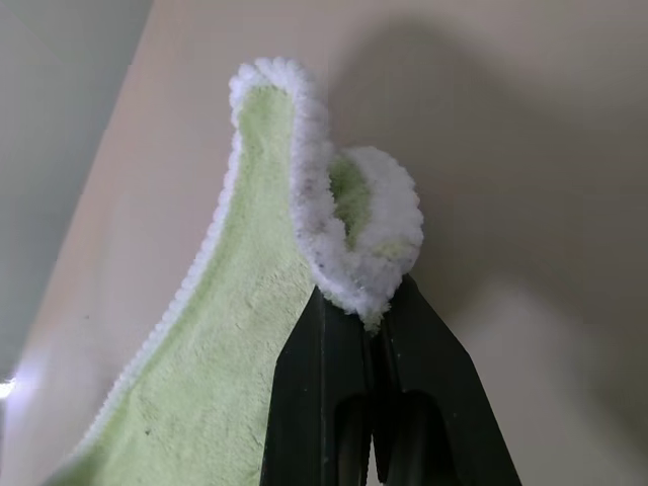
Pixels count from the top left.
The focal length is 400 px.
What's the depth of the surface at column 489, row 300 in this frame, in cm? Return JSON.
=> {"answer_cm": 9}
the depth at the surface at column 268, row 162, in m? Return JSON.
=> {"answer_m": 0.13}
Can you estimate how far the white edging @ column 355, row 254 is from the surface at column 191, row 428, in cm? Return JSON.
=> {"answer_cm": 14}
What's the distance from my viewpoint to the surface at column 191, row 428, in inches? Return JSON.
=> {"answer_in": 7}
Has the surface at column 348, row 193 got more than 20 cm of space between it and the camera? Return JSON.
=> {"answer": false}
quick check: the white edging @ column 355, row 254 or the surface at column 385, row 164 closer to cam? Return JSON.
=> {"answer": "white edging @ column 355, row 254"}
